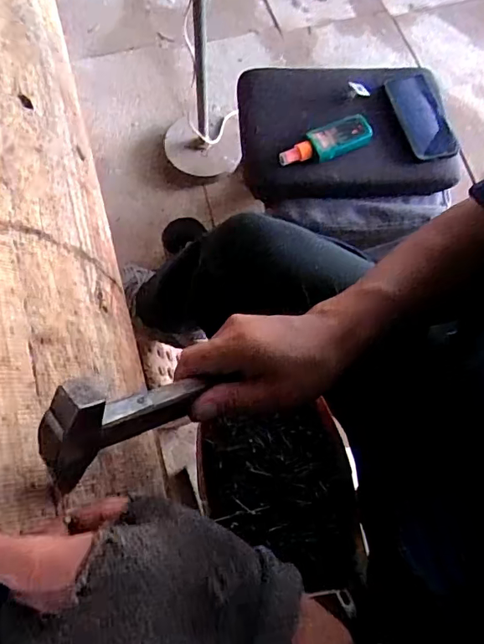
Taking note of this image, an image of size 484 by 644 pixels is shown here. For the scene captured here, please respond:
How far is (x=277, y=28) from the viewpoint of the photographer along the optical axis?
129.1cm

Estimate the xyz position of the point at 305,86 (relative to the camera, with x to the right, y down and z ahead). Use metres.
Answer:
(0.107, -0.398, 0.846)

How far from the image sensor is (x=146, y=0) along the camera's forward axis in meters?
1.261

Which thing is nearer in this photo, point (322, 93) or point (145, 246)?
point (322, 93)

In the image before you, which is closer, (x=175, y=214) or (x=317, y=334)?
(x=317, y=334)

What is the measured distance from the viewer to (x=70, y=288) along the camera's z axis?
0.414 meters

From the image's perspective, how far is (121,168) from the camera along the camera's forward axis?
111.4 cm

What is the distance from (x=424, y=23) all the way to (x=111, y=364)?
132.8 cm

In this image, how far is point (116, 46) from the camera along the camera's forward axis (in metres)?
1.216

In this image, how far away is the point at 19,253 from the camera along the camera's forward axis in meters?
0.379

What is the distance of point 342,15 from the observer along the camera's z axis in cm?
128.3

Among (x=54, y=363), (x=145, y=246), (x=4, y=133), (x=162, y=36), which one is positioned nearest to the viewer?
(x=54, y=363)

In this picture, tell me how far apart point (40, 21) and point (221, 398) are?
20.04 inches

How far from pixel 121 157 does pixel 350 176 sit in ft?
1.849

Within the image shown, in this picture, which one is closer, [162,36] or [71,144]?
[71,144]

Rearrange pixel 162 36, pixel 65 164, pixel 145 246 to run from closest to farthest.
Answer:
pixel 65 164 < pixel 145 246 < pixel 162 36

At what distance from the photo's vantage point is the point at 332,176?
79.5cm

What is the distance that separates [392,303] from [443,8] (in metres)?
1.290

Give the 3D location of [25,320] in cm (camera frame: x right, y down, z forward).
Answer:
(-15.5, -0.1, 35.9)

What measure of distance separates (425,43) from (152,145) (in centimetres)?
77.0

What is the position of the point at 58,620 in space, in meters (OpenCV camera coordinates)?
(-0.082, 0.133, 0.222)

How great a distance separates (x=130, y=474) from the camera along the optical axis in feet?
1.268

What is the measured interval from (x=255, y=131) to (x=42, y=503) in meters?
0.663
